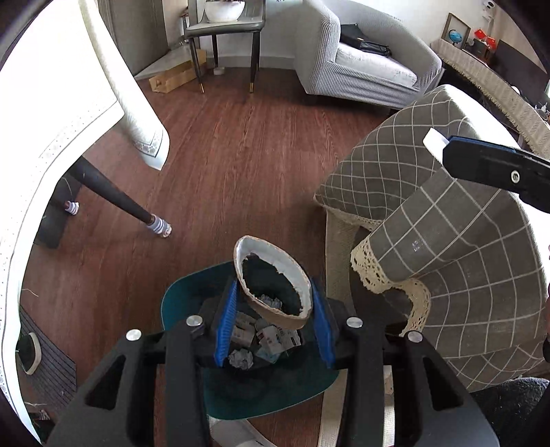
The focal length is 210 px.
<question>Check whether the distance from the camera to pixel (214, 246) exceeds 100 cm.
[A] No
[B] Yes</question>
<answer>A</answer>
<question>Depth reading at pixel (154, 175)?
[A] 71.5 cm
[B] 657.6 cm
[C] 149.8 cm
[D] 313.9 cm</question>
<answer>A</answer>
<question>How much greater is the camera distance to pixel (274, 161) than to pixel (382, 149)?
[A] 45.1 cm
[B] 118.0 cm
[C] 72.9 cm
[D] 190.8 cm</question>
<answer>A</answer>
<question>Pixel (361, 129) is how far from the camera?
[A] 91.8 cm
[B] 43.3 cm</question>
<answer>A</answer>
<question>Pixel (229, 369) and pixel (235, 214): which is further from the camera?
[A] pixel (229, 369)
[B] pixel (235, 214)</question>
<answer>B</answer>
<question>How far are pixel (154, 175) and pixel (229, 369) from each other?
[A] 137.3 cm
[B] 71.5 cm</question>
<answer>B</answer>
